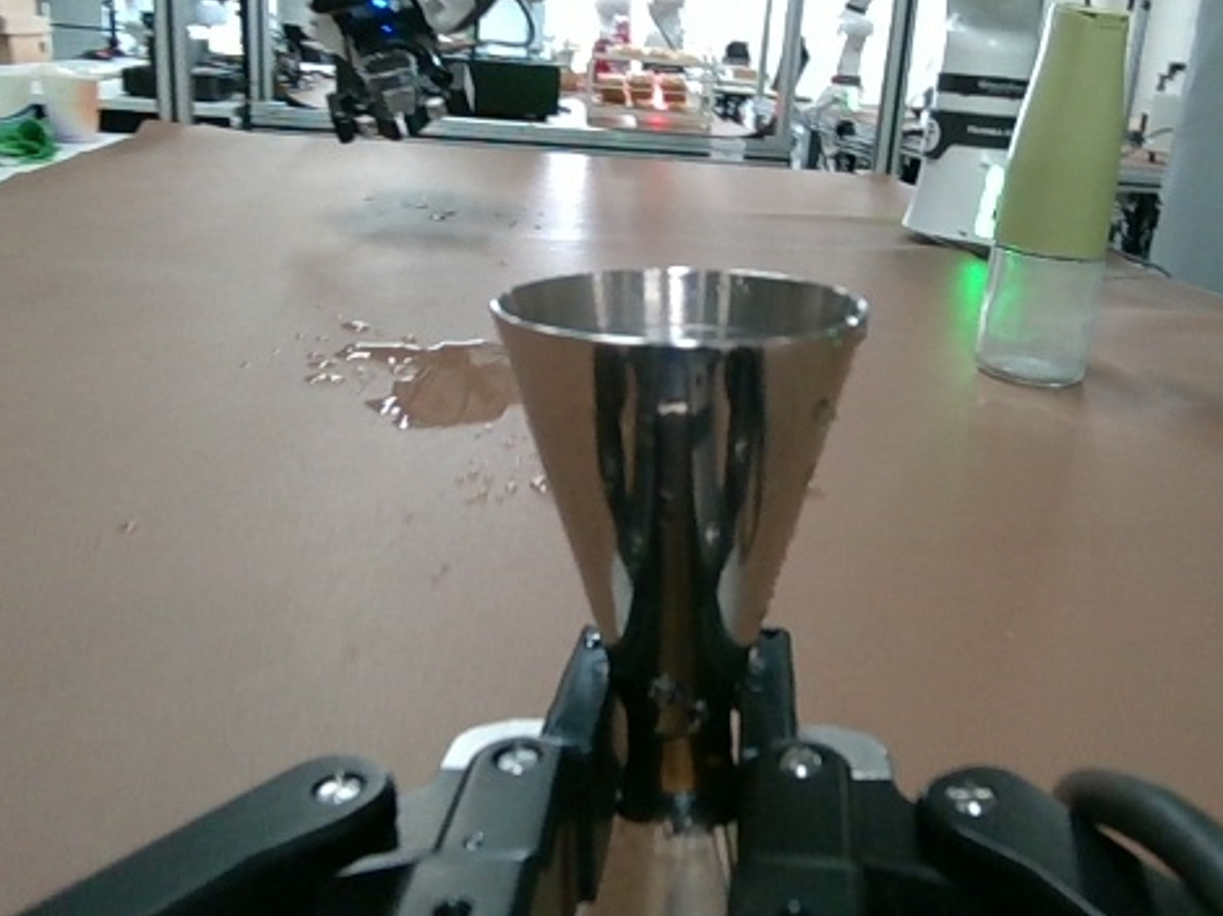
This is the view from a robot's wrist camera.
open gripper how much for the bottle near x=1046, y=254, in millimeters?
Looks like 66 millimeters.

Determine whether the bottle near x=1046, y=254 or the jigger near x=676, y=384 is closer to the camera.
The closer one is the jigger.

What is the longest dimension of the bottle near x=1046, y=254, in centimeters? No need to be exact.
Estimated 23 centimeters.

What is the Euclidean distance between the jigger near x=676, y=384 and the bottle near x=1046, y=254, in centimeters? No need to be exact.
Around 56 centimeters.

